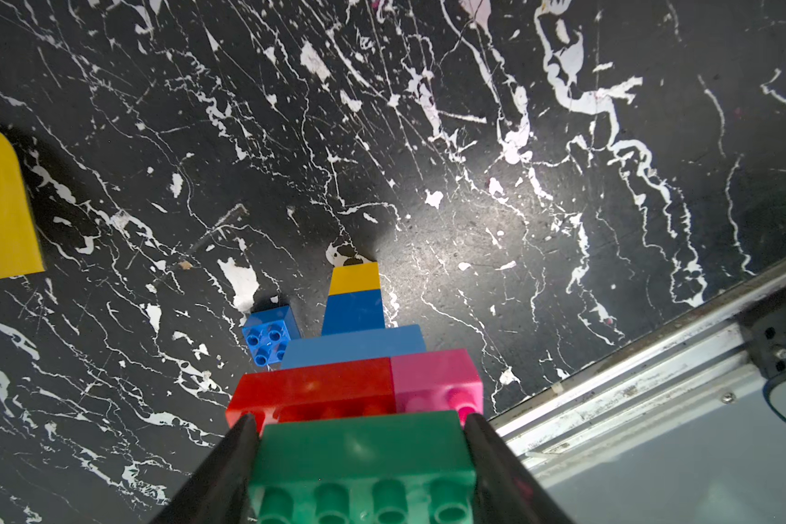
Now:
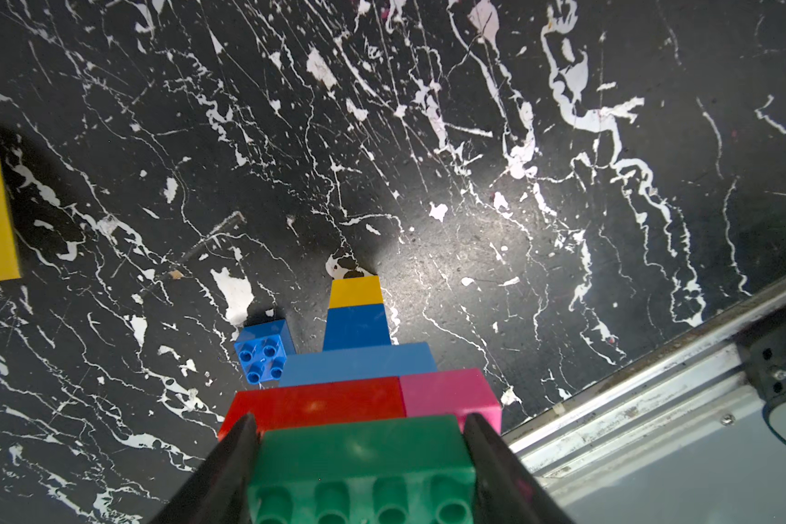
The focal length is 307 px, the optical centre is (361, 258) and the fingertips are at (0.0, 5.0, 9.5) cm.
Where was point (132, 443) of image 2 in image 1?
[153, 420]
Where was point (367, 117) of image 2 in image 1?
[361, 107]
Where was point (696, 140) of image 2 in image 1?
[697, 118]
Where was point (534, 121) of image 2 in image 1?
[529, 105]
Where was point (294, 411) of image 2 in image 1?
[294, 393]
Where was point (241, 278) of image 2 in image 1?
[247, 267]
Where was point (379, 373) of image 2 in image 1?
[373, 355]
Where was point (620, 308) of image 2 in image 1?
[618, 290]
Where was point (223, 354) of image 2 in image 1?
[233, 338]
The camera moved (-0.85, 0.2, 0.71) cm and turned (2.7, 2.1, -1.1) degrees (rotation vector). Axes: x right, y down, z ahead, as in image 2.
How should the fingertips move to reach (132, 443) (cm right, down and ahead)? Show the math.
Match in image 1: (153, 420)
Lens distortion: small
With the camera's turn undone = (153, 420) rotated by (-2.7, -2.1, 1.1) degrees = (127, 439)
Shift in x = 127 - 132 = -5 px, too small to triangulate
Depth by eye: about 24.7 cm
Right of the camera: about -18.5 cm
Down from the camera: about 14.0 cm
Offset = (right, down, depth) - fingertips = (-18.5, 14.0, 24.7) - (0.0, 5.0, 9.5) = (-18.5, 9.0, 15.2) cm
Between the fingers? no
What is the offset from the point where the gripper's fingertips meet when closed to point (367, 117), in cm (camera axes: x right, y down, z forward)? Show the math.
Match in image 1: (361, 107)
Lens distortion: small
With the camera's turn undone = (361, 107) rotated by (-2.7, -2.1, 1.1) degrees = (353, 124)
Shift in x = 353 - 367 = -14 px
Pixels from centre = 353 - 361 = -8 px
Depth = (focal length * move right - pixels from centre * move ahead) / shift = (307 * (-0.85) - (-8) * 0.71) / (-14) = (-260.95 - (-5.68)) / (-14) = -255.27 / (-14) = 18.2 cm
Right of the camera: about 0.3 cm
Down from the camera: about -7.9 cm
Offset = (right, down, depth) - fingertips = (0.3, -7.9, 18.2) - (0.0, 5.0, 9.5) = (0.3, -12.9, 8.7) cm
Between the fingers? no
